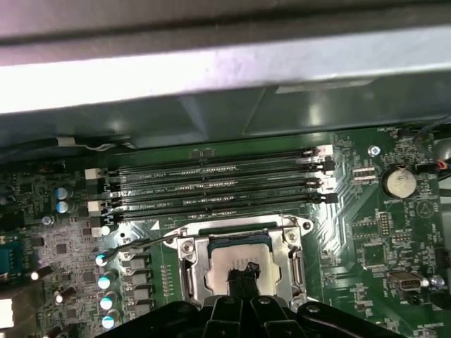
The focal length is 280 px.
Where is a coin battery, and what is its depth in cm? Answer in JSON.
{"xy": [399, 183], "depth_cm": 18.8}
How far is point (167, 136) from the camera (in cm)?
16.4
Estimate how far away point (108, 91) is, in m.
0.042
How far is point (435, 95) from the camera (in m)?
0.121
